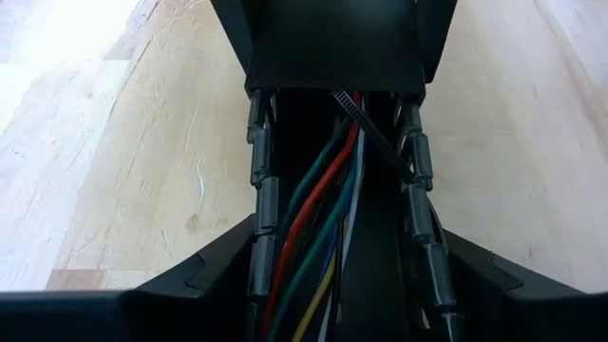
If I wanted my jaws lined up with the black ziptie at (372, 132), how far would I slide sideways?
0.8 centimeters right

State the up/down offset of the black ziptie at (372, 132) from the gripper's pointing line in the end effector's frame.
1: 3.7 centimeters up
2: 3.7 centimeters down
1

If I'm looking through this camera, how far away is the black ziptie at (372, 132)?
1: 8.5 centimeters
2: 5.8 centimeters
1

